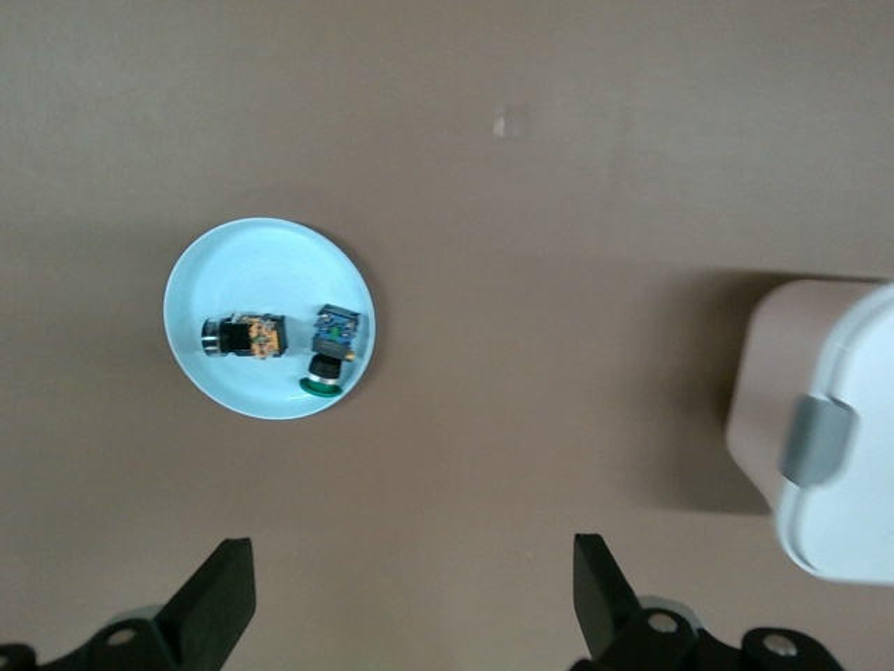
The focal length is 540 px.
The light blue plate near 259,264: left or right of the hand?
Left for the light blue plate near 259,264.
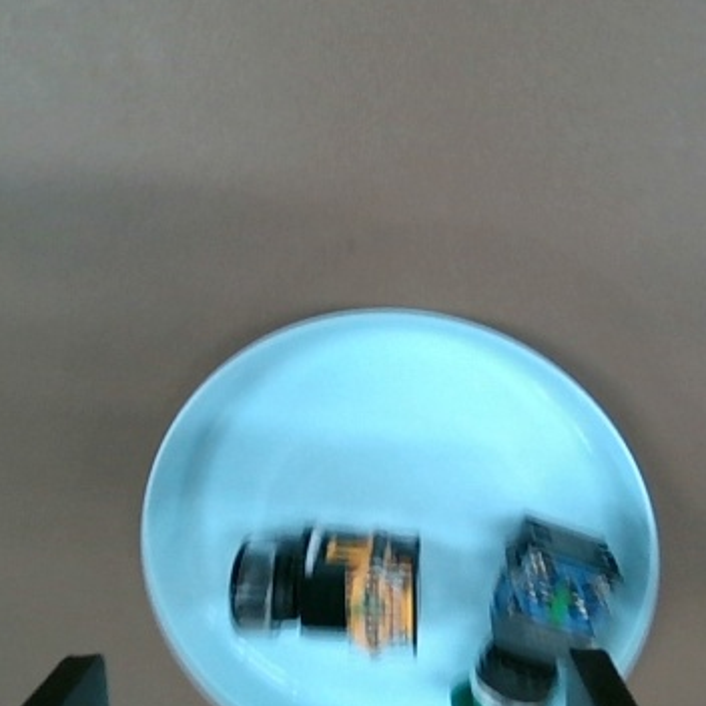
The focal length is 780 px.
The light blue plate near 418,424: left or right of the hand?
Right for the light blue plate near 418,424.
